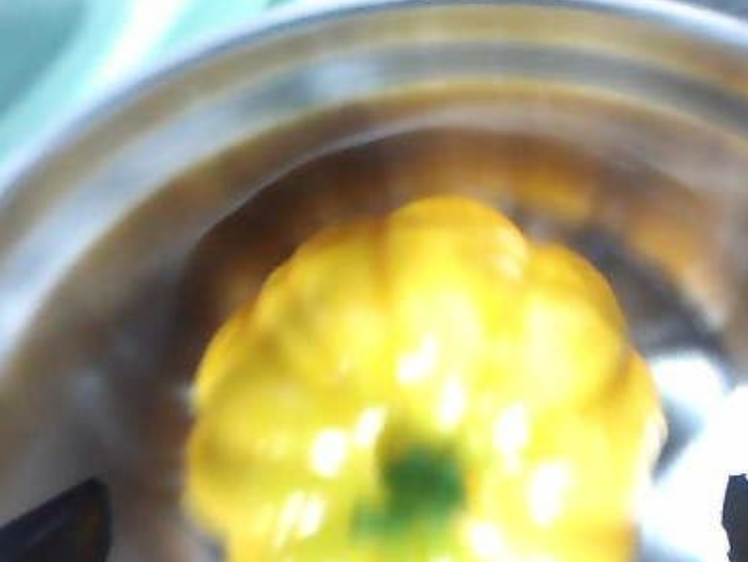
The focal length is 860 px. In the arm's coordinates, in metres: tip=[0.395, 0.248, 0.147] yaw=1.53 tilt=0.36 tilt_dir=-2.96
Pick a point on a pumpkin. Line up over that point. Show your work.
Pumpkin: pixel (429, 441)
Going straight down, the gripper lands at: (424, 495)
Error right in the picture ≈ 0.001 m
Error up in the picture ≈ 0.008 m
Picture right, in the arm's axes = (cos(yaw), sin(yaw)) = (cos(1.53), sin(1.53)) = (0.041, 0.999)
Picture up, in the arm's axes = (-sin(yaw), cos(yaw)) = (-0.999, 0.041)
Move = error right × picture right + error up × picture up = 0.001 × (0.041, 0.999) + 0.008 × (-0.999, 0.041) = (-0.008, 0.001) m
Goal = tip + move = (0.395, 0.248) + (-0.008, 0.001) = (0.387, 0.249) m
Distance to move = √((-0.008)² + 0.001²) = 0.008 m
Lined up to begin with (within 0.02 m)? 0.008 < 0.02, so yes
